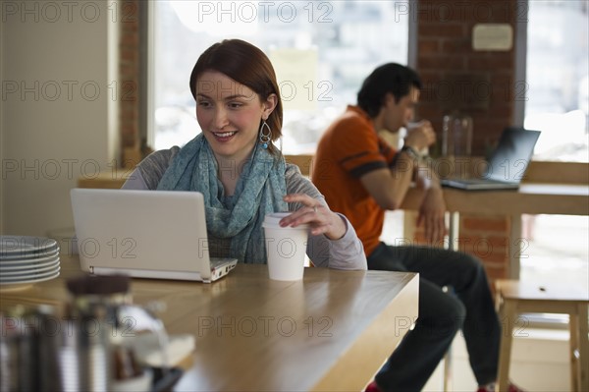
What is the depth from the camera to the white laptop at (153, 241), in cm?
174.4
